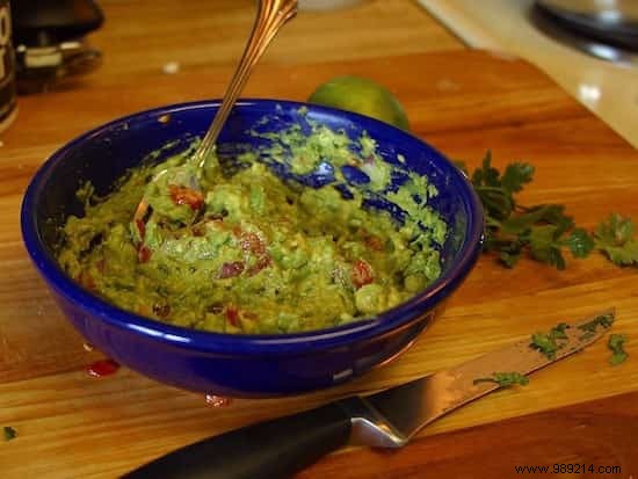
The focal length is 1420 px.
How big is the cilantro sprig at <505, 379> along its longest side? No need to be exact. Roughly 21 mm at its longest.
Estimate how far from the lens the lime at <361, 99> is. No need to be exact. The lime at <361, 99> sits about 668 mm away.
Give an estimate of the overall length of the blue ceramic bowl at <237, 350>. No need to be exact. I make the blue ceramic bowl at <237, 350> about 155 mm.
